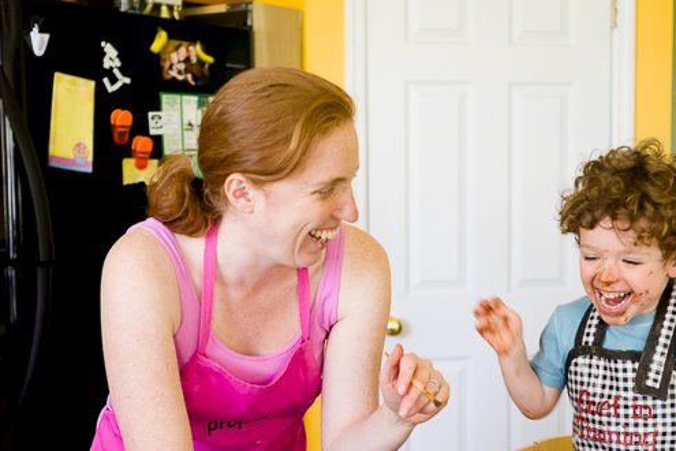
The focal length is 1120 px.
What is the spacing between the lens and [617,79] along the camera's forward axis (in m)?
3.59

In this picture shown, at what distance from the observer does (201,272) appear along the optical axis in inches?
66.7

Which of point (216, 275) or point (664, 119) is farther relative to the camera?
point (664, 119)

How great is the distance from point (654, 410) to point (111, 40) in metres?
1.80

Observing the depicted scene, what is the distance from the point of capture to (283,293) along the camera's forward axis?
1755mm

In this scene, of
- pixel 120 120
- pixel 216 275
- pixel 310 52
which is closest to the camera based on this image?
pixel 216 275

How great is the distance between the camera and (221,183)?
168 centimetres

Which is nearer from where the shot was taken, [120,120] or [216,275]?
[216,275]

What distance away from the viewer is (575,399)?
2.13 meters

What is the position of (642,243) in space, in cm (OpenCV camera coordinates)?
(56, 3, 203)

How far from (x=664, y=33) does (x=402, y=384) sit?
245 cm

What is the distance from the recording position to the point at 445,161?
3.61 metres

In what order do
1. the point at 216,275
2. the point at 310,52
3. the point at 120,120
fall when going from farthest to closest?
the point at 310,52 > the point at 120,120 > the point at 216,275

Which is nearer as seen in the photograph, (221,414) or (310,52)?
(221,414)

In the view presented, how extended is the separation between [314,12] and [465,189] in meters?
0.74

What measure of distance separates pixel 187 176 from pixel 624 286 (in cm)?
83

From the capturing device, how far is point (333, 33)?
3645 mm

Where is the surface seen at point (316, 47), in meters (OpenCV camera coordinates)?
(-0.07, -0.57, 3.68)

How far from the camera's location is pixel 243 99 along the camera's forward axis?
163cm

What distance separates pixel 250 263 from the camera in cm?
173

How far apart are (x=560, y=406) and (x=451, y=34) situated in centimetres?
126

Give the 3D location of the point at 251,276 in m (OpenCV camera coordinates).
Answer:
(-0.13, 0.08, 1.74)

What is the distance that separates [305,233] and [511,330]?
51 centimetres
